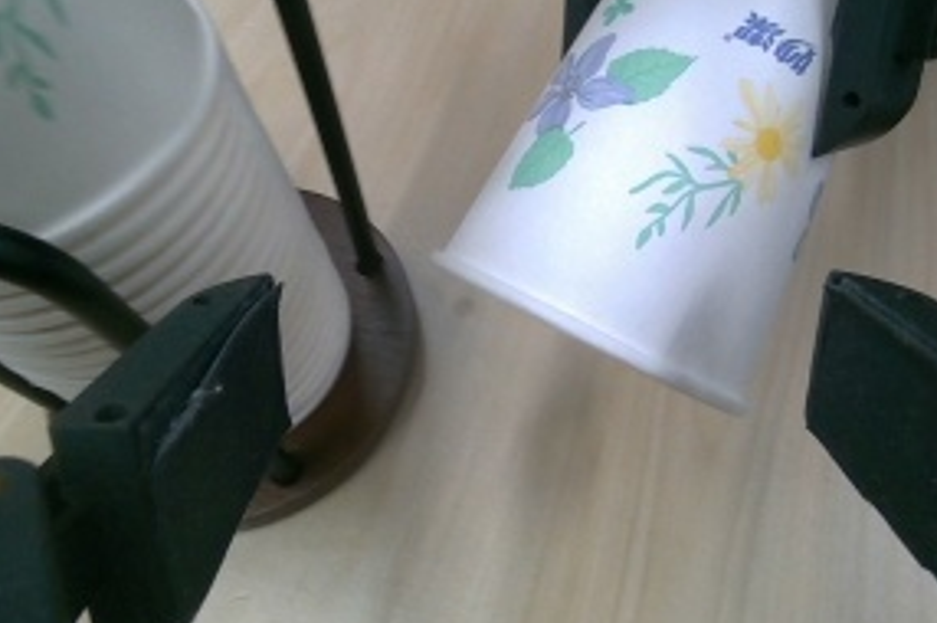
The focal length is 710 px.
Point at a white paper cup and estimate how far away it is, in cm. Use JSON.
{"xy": [630, 231], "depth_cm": 11.7}
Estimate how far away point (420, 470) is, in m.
0.195
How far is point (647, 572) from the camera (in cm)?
18.0
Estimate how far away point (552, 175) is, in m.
0.124
